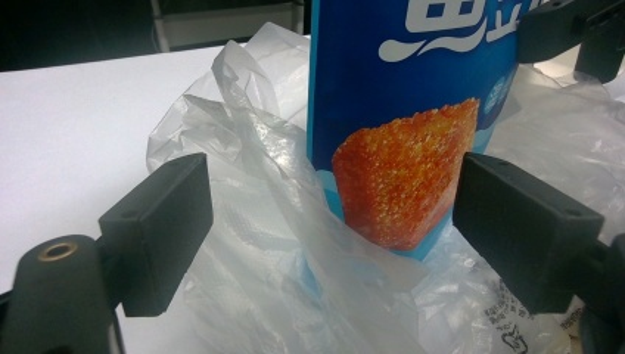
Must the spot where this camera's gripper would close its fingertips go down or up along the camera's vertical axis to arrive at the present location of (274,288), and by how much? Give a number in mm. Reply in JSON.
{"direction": "down", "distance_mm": 51}

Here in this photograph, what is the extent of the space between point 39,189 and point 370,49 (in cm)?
26.3

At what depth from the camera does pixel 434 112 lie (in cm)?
10.9

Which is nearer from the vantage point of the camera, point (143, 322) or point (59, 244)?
point (59, 244)

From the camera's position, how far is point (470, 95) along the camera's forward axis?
115 millimetres

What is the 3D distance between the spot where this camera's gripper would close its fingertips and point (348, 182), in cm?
0.7

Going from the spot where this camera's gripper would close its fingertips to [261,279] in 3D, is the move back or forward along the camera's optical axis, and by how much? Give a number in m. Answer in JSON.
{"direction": "forward", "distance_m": 0.056}

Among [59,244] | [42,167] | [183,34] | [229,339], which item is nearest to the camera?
[59,244]

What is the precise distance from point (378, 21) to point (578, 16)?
12.9 centimetres

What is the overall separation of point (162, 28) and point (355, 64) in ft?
4.230

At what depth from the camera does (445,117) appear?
0.113m

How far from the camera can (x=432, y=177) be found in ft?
0.408

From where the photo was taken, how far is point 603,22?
0.503ft

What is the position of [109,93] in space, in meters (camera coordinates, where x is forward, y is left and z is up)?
(0.344, 0.219, 0.090)

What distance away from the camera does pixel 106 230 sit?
0.216ft

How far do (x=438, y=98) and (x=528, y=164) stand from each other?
152 mm

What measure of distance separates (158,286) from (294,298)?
100 millimetres

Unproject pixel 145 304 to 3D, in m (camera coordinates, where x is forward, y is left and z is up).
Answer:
(0.072, 0.038, -0.029)

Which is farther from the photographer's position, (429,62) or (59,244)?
(429,62)

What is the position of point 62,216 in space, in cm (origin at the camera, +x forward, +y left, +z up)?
(21.5, 16.9, -2.7)

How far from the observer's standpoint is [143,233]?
67 mm

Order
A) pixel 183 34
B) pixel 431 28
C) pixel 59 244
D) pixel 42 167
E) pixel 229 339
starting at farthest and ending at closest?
1. pixel 183 34
2. pixel 42 167
3. pixel 229 339
4. pixel 431 28
5. pixel 59 244

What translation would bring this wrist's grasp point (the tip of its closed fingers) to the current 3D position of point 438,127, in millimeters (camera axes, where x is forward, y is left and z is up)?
(1, -35, 24)

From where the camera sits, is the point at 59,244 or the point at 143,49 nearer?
the point at 59,244

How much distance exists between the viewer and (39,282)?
0.178ft

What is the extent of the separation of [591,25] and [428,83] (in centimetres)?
11.6

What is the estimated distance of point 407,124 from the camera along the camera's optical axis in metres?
0.108
